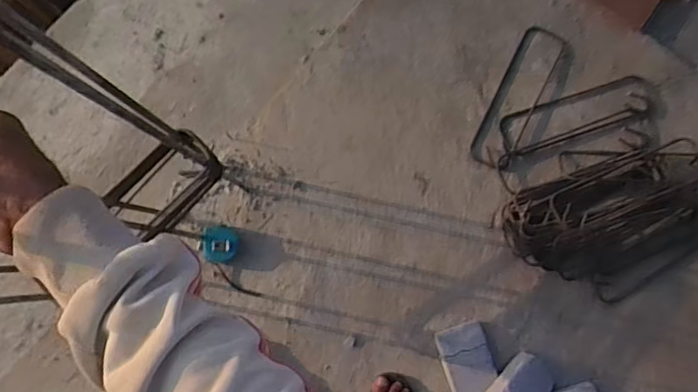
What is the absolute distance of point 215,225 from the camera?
1262 mm

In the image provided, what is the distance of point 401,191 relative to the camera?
1.269m

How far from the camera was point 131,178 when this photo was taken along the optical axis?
0.975 metres

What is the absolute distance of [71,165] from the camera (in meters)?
1.324

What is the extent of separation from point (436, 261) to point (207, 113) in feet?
2.075

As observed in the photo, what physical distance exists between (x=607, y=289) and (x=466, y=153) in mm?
431

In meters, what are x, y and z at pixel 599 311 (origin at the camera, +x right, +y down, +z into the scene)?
(0.546, 0.251, 1.225)

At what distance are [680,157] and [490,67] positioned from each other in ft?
1.520

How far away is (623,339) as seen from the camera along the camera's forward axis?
3.947ft

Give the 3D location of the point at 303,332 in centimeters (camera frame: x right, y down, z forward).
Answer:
(-10.1, 30.0, 124.1)

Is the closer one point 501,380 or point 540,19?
point 501,380

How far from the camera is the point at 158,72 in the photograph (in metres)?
1.349

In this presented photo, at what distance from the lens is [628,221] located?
1231 millimetres

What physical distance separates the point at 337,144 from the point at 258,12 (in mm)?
388

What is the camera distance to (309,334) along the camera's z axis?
1241mm

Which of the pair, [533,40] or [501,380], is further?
[533,40]

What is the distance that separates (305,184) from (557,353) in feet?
2.172

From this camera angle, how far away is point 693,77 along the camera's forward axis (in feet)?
4.237

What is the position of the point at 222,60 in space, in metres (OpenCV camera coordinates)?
(-0.303, -0.324, 1.349)

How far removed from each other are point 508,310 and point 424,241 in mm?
236
